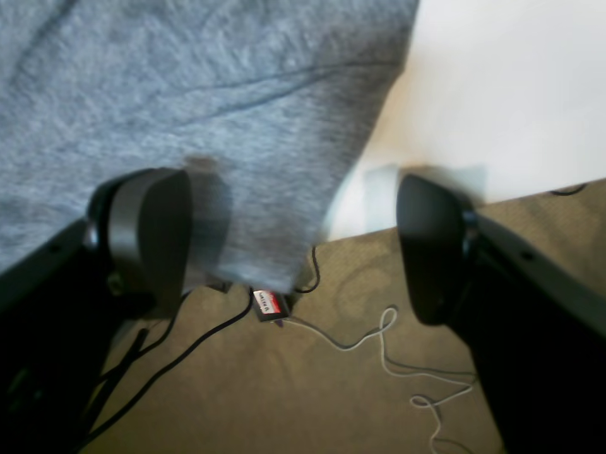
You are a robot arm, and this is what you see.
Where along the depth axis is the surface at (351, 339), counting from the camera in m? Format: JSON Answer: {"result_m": 0.983}
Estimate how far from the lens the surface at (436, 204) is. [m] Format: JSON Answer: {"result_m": 0.083}
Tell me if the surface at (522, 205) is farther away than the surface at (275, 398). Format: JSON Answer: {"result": false}
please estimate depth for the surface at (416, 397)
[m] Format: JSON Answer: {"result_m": 1.031}
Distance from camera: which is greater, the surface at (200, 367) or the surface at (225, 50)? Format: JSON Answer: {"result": "surface at (200, 367)"}
